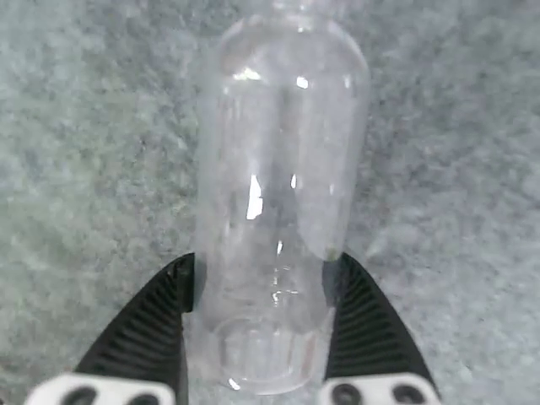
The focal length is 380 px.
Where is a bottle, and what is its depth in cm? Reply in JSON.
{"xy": [283, 105], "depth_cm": 11.1}
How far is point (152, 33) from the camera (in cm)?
11.8
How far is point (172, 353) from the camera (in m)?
0.087
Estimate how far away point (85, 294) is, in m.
0.153
